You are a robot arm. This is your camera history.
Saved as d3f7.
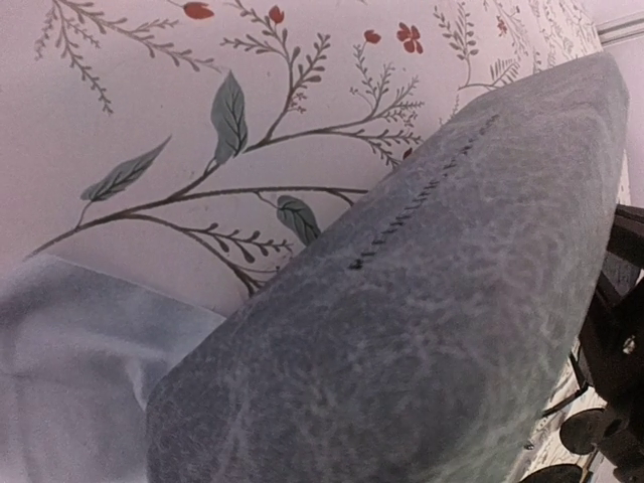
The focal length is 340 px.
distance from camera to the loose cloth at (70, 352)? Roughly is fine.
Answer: 0.07 meters
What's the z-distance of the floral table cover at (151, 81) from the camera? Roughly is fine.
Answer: 0.08 meters
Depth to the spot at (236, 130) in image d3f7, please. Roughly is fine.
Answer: 0.10 meters
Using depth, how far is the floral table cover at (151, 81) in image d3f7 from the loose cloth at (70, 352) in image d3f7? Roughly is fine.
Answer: 0.08 meters
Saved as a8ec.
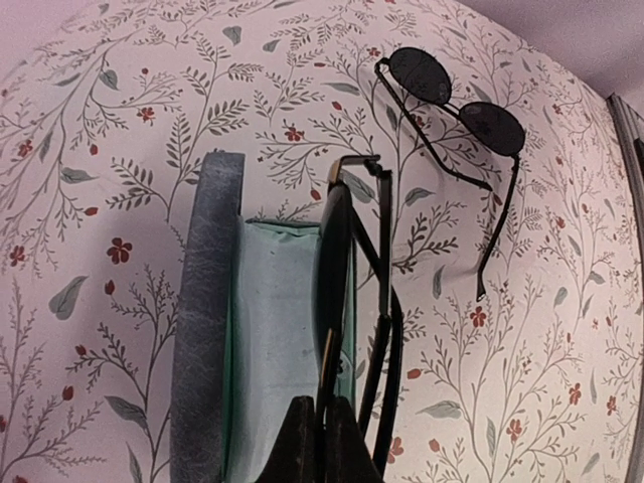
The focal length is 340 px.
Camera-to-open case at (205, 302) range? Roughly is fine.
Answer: 0.11 meters
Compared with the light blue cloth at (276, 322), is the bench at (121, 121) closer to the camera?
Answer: no
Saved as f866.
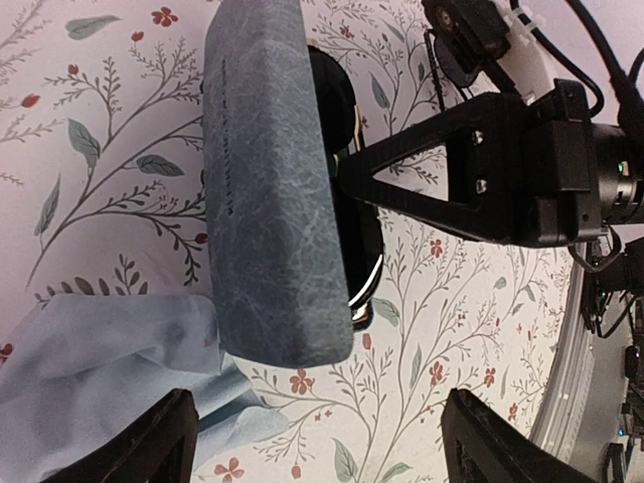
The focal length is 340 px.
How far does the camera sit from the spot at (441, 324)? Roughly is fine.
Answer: 0.22 meters
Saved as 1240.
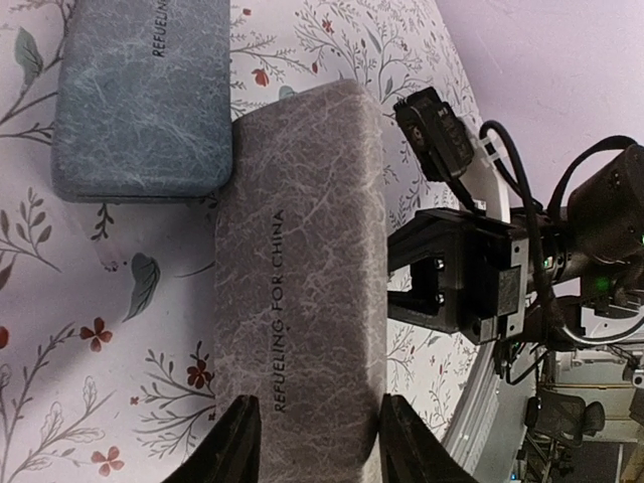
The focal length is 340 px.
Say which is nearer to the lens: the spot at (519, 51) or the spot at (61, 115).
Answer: the spot at (61, 115)
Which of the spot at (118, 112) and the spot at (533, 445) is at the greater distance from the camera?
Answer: the spot at (533, 445)
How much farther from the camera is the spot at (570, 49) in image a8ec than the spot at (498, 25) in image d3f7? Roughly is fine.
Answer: 0.23 meters
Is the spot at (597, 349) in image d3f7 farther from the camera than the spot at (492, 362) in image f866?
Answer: no
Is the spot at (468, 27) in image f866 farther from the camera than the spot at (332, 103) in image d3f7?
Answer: yes
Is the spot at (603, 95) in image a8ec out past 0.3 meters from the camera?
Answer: yes
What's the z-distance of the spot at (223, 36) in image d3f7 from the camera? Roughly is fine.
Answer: 0.09 meters
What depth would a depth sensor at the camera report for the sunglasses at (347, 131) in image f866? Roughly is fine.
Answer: 0.16 meters
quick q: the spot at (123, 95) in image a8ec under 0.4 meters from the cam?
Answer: yes
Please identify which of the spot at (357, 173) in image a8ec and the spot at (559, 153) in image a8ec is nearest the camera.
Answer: the spot at (357, 173) in image a8ec
